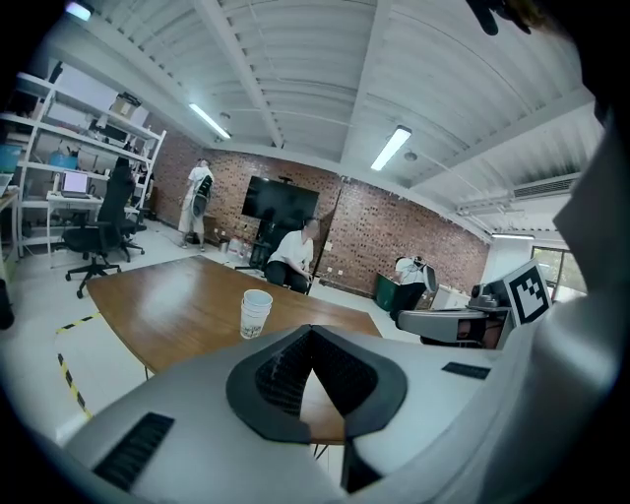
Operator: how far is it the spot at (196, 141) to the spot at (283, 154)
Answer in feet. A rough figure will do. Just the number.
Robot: 8
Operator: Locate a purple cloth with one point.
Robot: no purple cloth in this image
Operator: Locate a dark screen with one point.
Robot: (280, 200)
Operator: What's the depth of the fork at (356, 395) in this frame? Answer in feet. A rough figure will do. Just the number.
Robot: not in this picture
